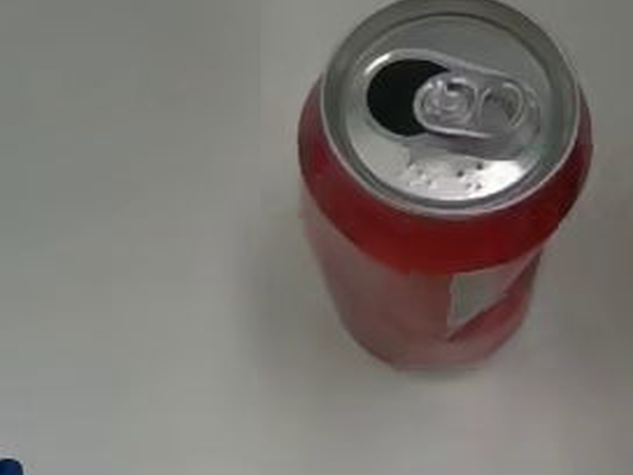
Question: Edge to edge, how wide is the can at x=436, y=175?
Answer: It measures about 6.1 cm.

